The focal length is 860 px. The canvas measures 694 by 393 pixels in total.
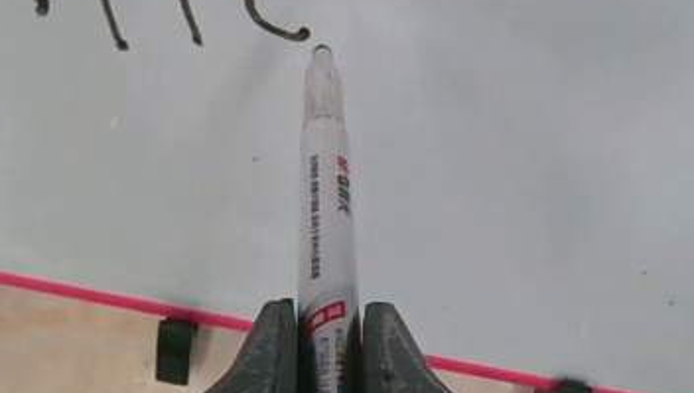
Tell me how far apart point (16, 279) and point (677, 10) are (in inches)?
9.89

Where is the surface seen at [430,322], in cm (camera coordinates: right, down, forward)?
(3.1, 4.7, 31.4)

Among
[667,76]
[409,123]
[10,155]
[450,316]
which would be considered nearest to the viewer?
[667,76]

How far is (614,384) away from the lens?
0.324 m

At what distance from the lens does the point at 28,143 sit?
0.926 feet

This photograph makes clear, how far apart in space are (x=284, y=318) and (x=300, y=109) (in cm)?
13.8

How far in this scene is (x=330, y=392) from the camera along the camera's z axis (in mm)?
101

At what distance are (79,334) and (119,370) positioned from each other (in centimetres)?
2.2

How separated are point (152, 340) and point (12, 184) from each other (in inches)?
3.51

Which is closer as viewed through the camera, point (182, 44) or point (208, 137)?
point (182, 44)

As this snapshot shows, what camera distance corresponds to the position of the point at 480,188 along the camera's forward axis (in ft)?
0.885

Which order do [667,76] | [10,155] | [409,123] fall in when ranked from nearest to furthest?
[667,76] < [409,123] < [10,155]

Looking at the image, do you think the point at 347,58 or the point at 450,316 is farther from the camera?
the point at 450,316

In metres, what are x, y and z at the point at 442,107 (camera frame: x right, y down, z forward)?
(0.028, -0.026, 0.251)

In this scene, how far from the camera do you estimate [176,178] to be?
0.933 feet

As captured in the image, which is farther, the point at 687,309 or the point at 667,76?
the point at 687,309

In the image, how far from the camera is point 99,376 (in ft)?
1.138

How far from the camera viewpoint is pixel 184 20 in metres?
0.243

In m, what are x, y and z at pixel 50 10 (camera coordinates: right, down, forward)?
(-0.085, -0.053, 0.246)

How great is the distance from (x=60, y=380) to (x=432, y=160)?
0.185 metres

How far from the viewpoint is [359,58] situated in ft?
0.799

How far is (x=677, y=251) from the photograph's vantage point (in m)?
0.276
